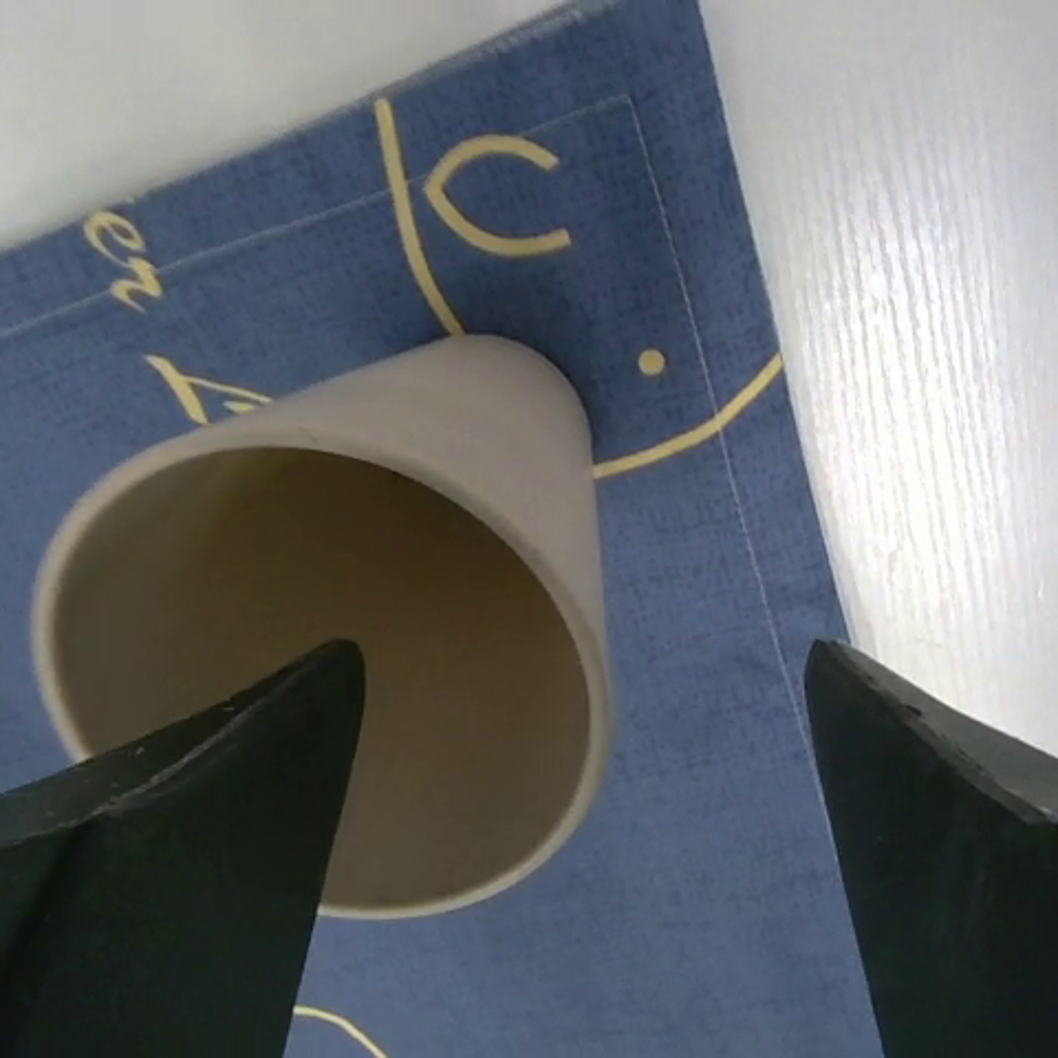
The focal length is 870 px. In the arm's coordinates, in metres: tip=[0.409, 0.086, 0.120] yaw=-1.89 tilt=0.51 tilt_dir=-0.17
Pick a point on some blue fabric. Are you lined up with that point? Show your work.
Blue fabric: at (684, 931)
Going straight down, the gripper lands at: (582, 653)
Gap right in the image: about 0.026 m
Gap up in the image: about -0.175 m
Image right, in the arm's axes = (cos(yaw), sin(yaw)) = (cos(-1.89), sin(-1.89)) = (-0.314, -0.949)
Image up, in the arm's axes = (-sin(yaw), cos(yaw)) = (0.949, -0.314)
Move = gap right * image right + gap up * image up = 0.026 * (-0.314, -0.949) + (-0.175) * (0.949, -0.314) = (-0.174, 0.030) m
Goal = tip + move = (0.409, 0.086) + (-0.174, 0.030) = (0.235, 0.116) m
Length of the move = sqrt((-0.174)^2 + 0.030^2) = 0.177 m
Lined up (within 0.02 m)? 0.177 >= 0.02, so no
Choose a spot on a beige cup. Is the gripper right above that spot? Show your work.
Beige cup: at (400, 508)
Going straight down, the gripper lands at: (582, 653)
Gap right in the image: about -0.057 m
Gap up in the image: about -0.005 m (measured parallel to the ground, though from here the point appears above the landing spot)
Image right, in the arm's axes = (cos(yaw), sin(yaw)) = (cos(-1.89), sin(-1.89)) = (-0.314, -0.949)
Image up, in the arm's axes = (-sin(yaw), cos(yaw)) = (0.949, -0.314)
Move = gap right * image right + gap up * image up = -0.057 * (-0.314, -0.949) + (-0.005) * (0.949, -0.314) = (0.013, 0.056) m
Goal = tip + move = (0.409, 0.086) + (0.013, 0.056) = (0.422, 0.142) m
Length of the move = sqrt(0.013^2 + 0.056^2) = 0.057 m
Lined up (within 0.02 m)? 0.057 >= 0.02, so no
